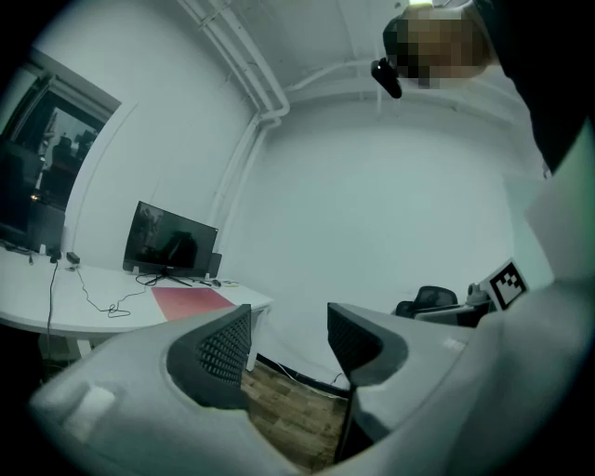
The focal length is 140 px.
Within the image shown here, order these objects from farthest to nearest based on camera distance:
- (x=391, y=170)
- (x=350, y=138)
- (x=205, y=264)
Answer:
(x=350, y=138), (x=391, y=170), (x=205, y=264)

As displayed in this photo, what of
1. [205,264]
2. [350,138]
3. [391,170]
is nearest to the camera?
[205,264]

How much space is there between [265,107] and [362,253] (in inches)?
79.92

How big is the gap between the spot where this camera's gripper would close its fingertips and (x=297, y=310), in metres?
1.241

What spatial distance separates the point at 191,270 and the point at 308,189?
1297 millimetres

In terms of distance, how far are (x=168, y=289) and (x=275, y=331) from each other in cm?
99.3

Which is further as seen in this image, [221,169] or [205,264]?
[221,169]

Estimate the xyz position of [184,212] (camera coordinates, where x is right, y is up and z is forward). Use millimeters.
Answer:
(-955, 208, 1010)

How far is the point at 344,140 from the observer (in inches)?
55.05

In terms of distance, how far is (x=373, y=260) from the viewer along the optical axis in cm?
106.1

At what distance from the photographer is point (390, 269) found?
999 millimetres

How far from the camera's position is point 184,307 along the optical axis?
0.573 m

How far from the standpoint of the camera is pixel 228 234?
1.388 meters

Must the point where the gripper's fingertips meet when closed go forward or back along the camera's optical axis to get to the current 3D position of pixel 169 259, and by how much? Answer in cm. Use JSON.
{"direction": "forward", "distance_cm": 65.4}

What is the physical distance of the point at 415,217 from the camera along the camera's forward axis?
39.22 inches

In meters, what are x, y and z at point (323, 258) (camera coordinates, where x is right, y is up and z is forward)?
(0.237, -0.197, 1.211)

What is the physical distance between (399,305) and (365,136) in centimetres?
173.7

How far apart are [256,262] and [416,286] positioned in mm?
1490

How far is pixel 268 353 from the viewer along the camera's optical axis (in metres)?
1.169

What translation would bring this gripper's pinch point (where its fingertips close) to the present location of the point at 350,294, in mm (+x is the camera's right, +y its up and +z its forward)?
(443, -422, 956)

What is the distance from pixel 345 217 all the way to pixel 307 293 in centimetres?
76.4

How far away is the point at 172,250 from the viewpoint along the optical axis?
78.0cm

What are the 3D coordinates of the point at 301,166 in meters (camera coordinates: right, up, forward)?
(0.064, 0.802, 1.511)

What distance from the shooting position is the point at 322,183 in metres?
1.374

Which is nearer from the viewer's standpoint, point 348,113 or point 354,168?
point 354,168

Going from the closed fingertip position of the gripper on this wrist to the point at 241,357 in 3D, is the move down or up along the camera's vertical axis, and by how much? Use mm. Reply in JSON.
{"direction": "down", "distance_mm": 43}
